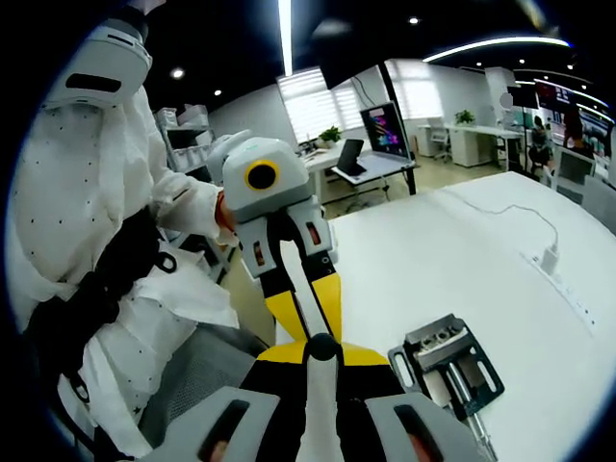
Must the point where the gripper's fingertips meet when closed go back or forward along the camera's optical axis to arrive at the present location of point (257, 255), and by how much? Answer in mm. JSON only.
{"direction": "forward", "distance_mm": 42}

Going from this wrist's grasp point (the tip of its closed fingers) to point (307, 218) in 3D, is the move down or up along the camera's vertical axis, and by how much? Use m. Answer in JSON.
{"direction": "up", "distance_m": 0.084}

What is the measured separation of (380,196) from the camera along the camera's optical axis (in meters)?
2.57

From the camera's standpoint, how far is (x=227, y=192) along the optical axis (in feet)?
0.51

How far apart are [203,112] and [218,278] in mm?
2183

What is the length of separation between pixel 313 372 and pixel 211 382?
0.16 meters

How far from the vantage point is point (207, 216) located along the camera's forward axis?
270 millimetres

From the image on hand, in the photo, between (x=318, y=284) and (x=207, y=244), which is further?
(x=207, y=244)

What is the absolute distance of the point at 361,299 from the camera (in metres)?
0.38

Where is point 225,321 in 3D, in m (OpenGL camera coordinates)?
(-0.119, -0.101, -0.236)

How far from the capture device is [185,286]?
212mm

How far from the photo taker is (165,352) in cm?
17.0

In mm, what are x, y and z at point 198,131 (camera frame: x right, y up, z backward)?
(-1591, 1530, -2120)

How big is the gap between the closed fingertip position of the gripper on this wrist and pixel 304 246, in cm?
7.4

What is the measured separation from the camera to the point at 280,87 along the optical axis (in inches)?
127.91

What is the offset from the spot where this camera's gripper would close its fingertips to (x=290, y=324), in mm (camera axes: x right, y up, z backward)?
(-22, 7, -5)

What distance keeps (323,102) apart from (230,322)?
4.46 meters

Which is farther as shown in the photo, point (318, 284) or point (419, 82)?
point (419, 82)

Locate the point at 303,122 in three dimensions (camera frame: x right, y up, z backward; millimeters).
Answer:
(-267, 2526, -3703)

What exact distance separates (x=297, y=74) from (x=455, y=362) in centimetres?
472.4

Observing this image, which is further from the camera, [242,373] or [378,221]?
[378,221]

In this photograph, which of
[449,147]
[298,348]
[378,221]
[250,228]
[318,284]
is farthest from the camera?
[449,147]

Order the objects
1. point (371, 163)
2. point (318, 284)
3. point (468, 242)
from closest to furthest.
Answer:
point (318, 284)
point (468, 242)
point (371, 163)

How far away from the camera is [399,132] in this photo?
2.039 feet

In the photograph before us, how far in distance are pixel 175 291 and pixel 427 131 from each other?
4.37 metres

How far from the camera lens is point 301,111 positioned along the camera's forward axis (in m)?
3.57

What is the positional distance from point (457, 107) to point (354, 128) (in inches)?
107.10
